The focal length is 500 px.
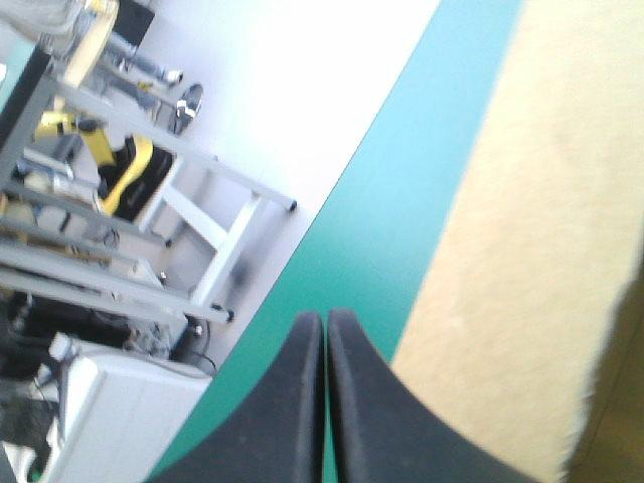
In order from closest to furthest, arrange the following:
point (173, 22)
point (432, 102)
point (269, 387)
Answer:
point (269, 387) < point (432, 102) < point (173, 22)

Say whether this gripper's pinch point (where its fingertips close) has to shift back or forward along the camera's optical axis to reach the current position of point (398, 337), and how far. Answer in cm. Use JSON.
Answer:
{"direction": "forward", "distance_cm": 36.2}

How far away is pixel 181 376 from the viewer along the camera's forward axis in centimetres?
170.0

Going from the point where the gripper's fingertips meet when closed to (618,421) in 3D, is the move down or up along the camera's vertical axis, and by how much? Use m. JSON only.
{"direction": "down", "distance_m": 0.102}

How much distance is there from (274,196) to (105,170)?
215.3 cm

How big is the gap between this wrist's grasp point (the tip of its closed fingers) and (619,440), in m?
0.30

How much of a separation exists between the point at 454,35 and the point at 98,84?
4011mm

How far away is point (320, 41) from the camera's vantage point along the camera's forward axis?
2450mm

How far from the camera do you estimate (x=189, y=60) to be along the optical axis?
3.78 meters

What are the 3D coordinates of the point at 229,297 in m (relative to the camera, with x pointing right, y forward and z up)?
(-0.378, 2.135, -0.347)

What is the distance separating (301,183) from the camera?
2.10m

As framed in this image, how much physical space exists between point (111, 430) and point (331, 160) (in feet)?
3.95

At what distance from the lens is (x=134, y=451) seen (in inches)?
58.89

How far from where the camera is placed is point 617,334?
13.58 inches

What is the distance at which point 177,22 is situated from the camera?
4384 mm

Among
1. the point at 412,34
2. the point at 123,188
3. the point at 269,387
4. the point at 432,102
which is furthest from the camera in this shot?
the point at 123,188

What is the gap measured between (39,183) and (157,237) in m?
1.86

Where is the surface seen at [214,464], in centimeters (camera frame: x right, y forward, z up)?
(-1.3, 6.2, -3.1)

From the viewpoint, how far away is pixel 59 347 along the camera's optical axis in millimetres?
1666

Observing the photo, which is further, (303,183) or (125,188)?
(125,188)

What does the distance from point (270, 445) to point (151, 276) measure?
2.64m

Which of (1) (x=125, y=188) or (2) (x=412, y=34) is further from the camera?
(1) (x=125, y=188)

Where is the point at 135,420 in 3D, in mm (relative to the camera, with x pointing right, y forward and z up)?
(-540, 1485, -603)

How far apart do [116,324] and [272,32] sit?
5.940 feet

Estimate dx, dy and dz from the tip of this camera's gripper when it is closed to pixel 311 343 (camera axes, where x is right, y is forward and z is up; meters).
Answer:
(-0.003, -0.021, 0.006)

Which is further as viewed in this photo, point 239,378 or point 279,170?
point 279,170

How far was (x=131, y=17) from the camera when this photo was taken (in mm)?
4745
